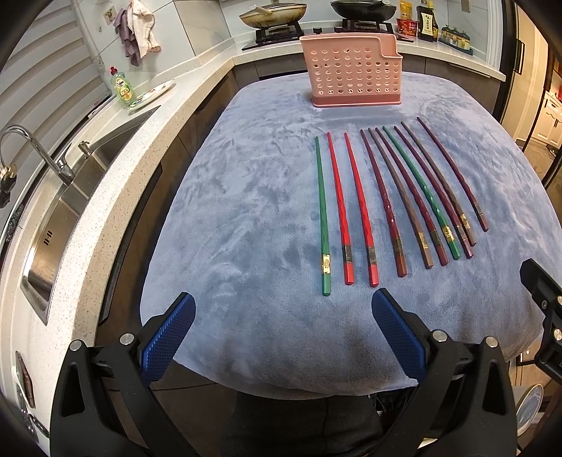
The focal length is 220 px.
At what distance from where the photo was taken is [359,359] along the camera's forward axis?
0.495 ft

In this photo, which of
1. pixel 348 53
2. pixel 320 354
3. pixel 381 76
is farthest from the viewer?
pixel 381 76

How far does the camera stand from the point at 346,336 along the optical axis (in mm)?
165

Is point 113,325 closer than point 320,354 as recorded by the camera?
No

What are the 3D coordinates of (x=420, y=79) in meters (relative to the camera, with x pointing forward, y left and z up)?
(0.396, -0.381, 0.407)

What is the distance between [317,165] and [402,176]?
115 mm

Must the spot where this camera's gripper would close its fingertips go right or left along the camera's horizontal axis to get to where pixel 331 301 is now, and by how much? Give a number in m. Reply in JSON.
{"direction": "right", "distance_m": 0.045}

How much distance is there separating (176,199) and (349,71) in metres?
0.371

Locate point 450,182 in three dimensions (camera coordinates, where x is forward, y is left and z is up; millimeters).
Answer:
(219, -225, 61)

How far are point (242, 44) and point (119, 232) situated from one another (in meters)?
1.169

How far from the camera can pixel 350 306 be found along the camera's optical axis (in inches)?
7.03

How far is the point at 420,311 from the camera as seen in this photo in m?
0.157

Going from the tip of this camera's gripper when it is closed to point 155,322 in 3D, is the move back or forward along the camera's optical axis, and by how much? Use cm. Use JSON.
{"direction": "back", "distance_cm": 5.3}

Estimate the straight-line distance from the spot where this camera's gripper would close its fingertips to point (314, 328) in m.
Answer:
0.076

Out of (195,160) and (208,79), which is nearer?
(195,160)

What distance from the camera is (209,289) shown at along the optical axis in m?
0.219

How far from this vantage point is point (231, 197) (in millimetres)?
285

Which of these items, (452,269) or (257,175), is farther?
(257,175)

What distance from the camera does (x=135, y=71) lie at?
61.1 cm

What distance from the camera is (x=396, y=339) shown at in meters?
0.079

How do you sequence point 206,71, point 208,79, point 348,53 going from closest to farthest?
point 348,53, point 208,79, point 206,71

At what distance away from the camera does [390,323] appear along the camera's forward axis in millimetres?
88

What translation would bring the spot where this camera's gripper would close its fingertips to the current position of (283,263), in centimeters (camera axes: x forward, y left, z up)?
(8.6, -0.3, -0.1)

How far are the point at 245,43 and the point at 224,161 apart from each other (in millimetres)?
1021

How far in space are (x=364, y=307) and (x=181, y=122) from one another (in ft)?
1.554

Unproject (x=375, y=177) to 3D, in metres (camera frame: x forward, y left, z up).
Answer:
(0.249, -0.118, 0.063)

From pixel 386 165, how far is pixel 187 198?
0.292 meters
